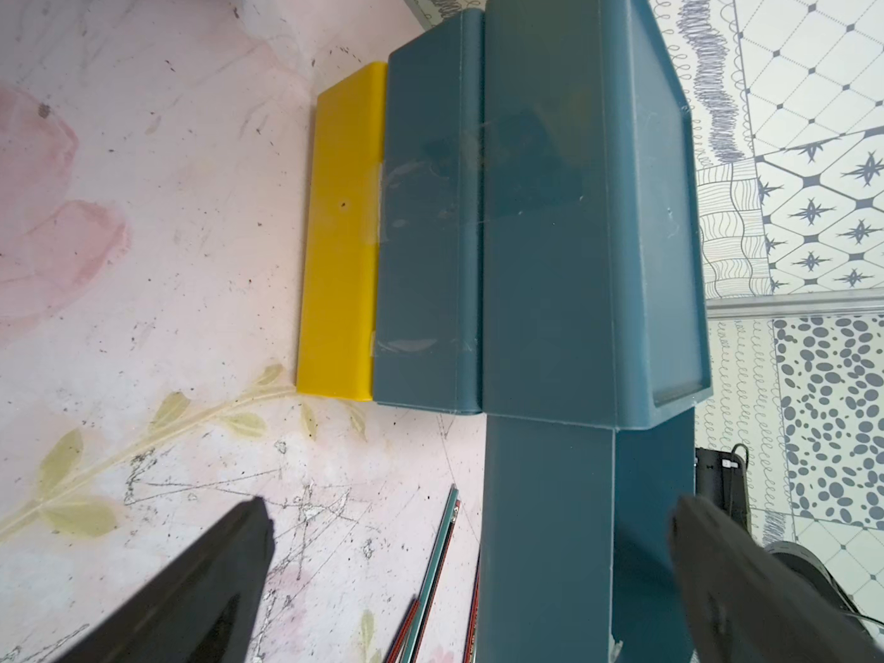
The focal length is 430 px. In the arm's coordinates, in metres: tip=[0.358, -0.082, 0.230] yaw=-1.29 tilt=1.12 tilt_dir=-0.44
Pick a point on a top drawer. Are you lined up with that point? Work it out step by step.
Top drawer: pixel (550, 537)
Going straight down, the gripper lands at: (134, 461)
Error right in the image ≈ 0.089 m
Error up in the image ≈ -0.023 m
Image right, in the arm's axes = (cos(yaw), sin(yaw)) = (cos(-1.29), sin(-1.29)) = (0.277, -0.961)
Image up, in the arm's axes = (-sin(yaw), cos(yaw)) = (0.961, 0.277)
Move = error right × image right + error up × image up = 0.089 × (0.277, -0.961) + (-0.023) × (0.961, 0.277) = (0.003, -0.092) m
Goal = tip + move = (0.358, -0.082) + (0.003, -0.092) = (0.361, -0.174) m
Length of the move = √(0.003² + (-0.092)²) = 0.092 m
Lined up (within 0.02 m)? 0.092 ≥ 0.02, so no
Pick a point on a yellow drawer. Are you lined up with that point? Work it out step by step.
Yellow drawer: pixel (342, 228)
Going straight down, the gripper lands at: (134, 461)
Error right in the image ≈ 0.069 m
Error up in the image ≈ 0.128 m
Image right, in the arm's axes = (cos(yaw), sin(yaw)) = (cos(-1.29), sin(-1.29)) = (0.277, -0.961)
Image up, in the arm's axes = (-sin(yaw), cos(yaw)) = (0.961, 0.277)
Move = error right × image right + error up × image up = 0.069 × (0.277, -0.961) + 0.128 × (0.961, 0.277) = (0.142, -0.031) m
Goal = tip + move = (0.358, -0.082) + (0.142, -0.031) = (0.500, -0.113) m
Length of the move = √(0.142² + (-0.031)²) = 0.145 m
Lined up (within 0.02 m)? 0.145 ≥ 0.02, so no
